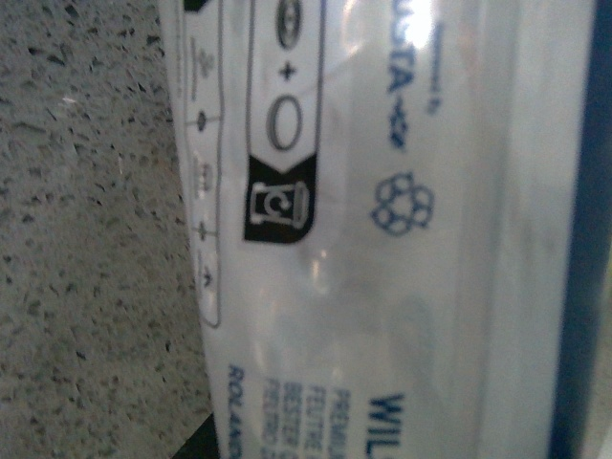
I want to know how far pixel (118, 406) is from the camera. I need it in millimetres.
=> 99
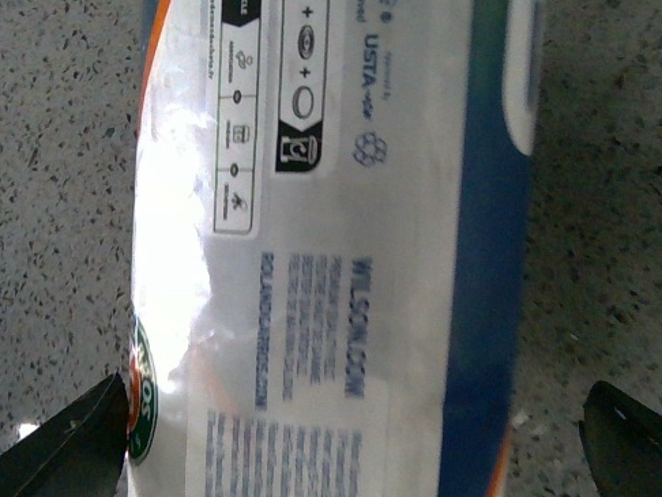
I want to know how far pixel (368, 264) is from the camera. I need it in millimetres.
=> 71
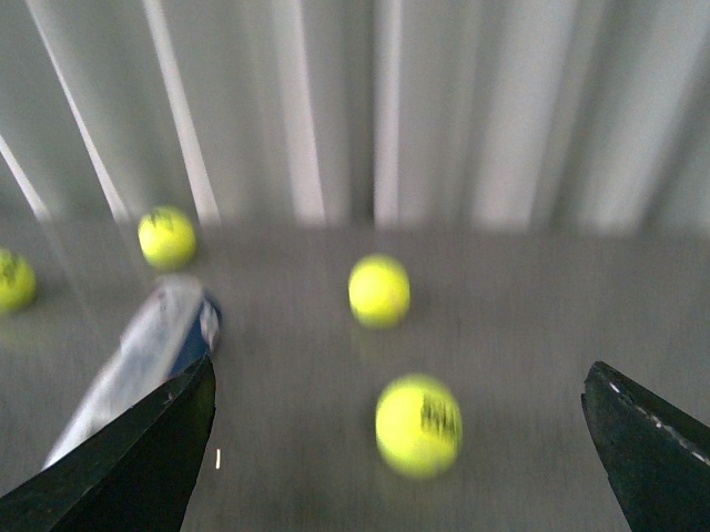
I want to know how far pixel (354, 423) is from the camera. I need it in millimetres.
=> 387
